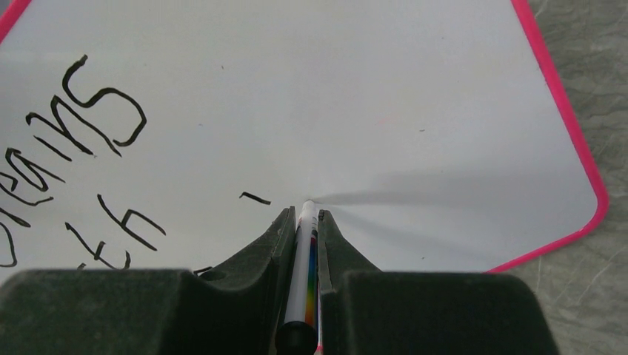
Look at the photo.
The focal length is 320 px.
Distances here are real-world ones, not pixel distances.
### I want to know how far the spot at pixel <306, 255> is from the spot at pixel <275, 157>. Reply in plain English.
Close to 9.3 centimeters.

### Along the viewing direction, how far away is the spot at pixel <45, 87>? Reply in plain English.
The depth is 18.0 centimeters.

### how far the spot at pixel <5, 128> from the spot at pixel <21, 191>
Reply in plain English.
I'd say 4.9 centimeters.

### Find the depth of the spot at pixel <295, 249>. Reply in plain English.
11.4 centimeters, roughly.

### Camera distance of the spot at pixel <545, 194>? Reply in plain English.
Maybe 18.7 centimeters.

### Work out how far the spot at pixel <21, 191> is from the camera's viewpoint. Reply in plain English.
Depth: 21.8 centimeters.

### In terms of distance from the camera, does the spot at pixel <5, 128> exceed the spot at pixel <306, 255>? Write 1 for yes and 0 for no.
1

